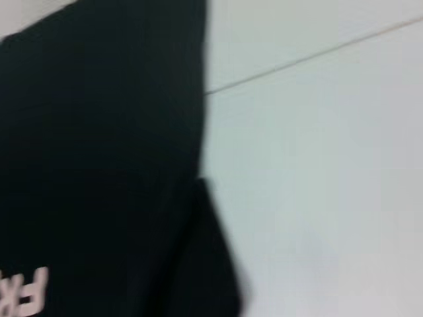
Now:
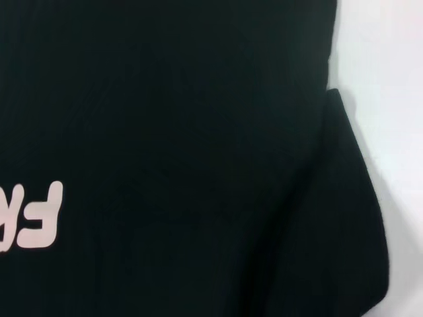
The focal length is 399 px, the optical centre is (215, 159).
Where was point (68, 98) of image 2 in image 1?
[48, 208]
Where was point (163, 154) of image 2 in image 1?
[108, 237]
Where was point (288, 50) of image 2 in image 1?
[178, 157]
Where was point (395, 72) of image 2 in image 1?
[234, 164]
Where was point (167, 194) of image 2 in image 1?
[110, 263]
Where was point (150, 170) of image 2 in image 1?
[100, 249]
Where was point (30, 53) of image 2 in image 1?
[24, 180]
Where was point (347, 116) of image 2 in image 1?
[211, 195]
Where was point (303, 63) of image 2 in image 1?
[186, 165]
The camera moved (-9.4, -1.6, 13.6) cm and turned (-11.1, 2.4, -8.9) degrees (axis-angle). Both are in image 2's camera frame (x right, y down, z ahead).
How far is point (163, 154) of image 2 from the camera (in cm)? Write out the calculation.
Match in image 1: (108, 237)
Lens distortion: small
Without the rotation = (108, 237) rotated by (11.1, -2.4, 8.9) degrees = (87, 141)
Shift in x = 87 - 163 = -76 px
Pixels from centre = 87 - 215 = -128 px
Depth = (focal length * move right - pixels from centre * move ahead) / shift = (399 * (-9.4) - (-128) * 13.6) / (-76) = (-3750.6 - (-1740.8)) / (-76) = -2009.8 / (-76) = 26.4 cm
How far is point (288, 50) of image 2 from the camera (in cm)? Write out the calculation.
Match in image 1: (178, 157)
Lens distortion: small
Without the rotation = (178, 157) rotated by (11.1, -2.4, 8.9) degrees = (167, 71)
Shift in x = 167 - 288 = -121 px
Pixels from centre = 167 - 215 = -48 px
Depth = (focal length * move right - pixels from centre * move ahead) / shift = (399 * (-9.4) - (-48) * 13.6) / (-121) = (-3750.6 - (-652.8)) / (-121) = -3097.8 / (-121) = 25.6 cm
